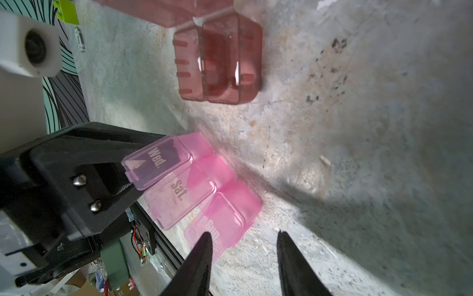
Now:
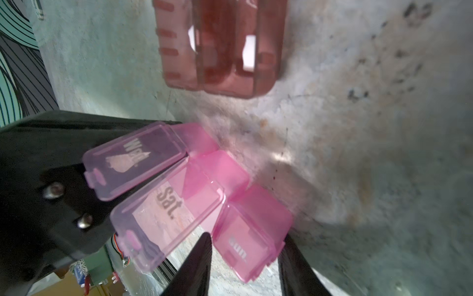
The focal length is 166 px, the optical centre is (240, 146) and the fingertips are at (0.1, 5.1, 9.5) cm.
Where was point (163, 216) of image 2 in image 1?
[175, 198]
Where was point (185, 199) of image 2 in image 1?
[189, 188]
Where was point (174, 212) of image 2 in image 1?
[182, 196]
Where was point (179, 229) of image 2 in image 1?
[184, 207]
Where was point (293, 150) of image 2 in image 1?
[275, 142]
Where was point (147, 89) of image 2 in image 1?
[166, 103]
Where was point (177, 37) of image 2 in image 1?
[190, 63]
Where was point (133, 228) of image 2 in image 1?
[156, 205]
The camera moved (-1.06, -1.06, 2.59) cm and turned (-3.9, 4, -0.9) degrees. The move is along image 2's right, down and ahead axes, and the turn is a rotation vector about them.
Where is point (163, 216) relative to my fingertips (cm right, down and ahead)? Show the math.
In image 1: (175, 198)
Lens distortion: small
Corrected for the turn = (175, 198) rotated by (3.9, -4, 0.9) degrees = (162, 186)
Parallax in y = 186 − 216 = -30 px
Pixels from centre = 186 − 146 = 40 px
Depth = (focal length × move down − pixels from centre × move ahead) / parallax = (166 × (-1.06) − 40 × 2.59) / (-30) = (-175.96 − 103.6) / (-30) = -279.56 / (-30) = 9.3 cm
Right of the camera ≈ -4.3 cm
Down from the camera ≈ 3.7 cm
From the fingertips = (right, down, depth) − fingertips = (-4.3, 3.7, 9.3) − (0.1, 5.1, 9.5) = (-4.4, -1.4, -0.2) cm
Is that point where the fingertips would close? maybe
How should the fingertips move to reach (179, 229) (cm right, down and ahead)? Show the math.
In image 1: (184, 207)
Lens distortion: small
Corrected for the turn = (184, 207) rotated by (3.9, -4, 0.9) degrees = (171, 195)
Parallax in y = 195 − 229 = -34 px
Pixels from centre = 195 − 146 = 49 px
Depth = (focal length × move down − pixels from centre × move ahead) / parallax = (166 × (-1.06) − 49 × 2.59) / (-34) = (-175.96 − 126.91) / (-34) = -302.87 / (-34) = 8.9 cm
Right of the camera ≈ -3.3 cm
Down from the camera ≈ 4.2 cm
From the fingertips = (right, down, depth) − fingertips = (-3.3, 4.2, 8.9) − (0.1, 5.1, 9.5) = (-3.4, -0.9, -0.6) cm
Is that point where the fingertips would close? maybe
